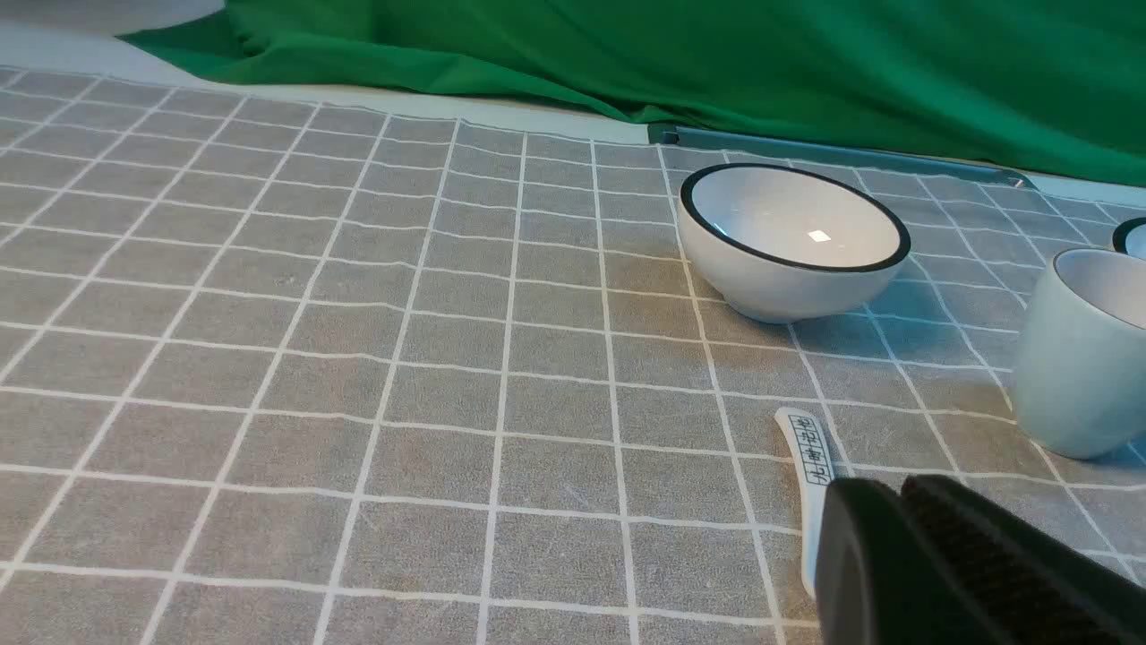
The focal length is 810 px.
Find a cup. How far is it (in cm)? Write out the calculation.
Location: (1083, 359)
Endpoints: (1078, 248), (1078, 459)
Size in the image = 459 - 248 = 211 px
Physical size ~ 9.2 cm
Depth = focal length * physical size / size in the image = 810 * 9.2 / 211 = 35.3 cm
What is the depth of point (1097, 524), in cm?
32.8
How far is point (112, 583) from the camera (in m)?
0.255
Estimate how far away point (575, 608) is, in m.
0.267
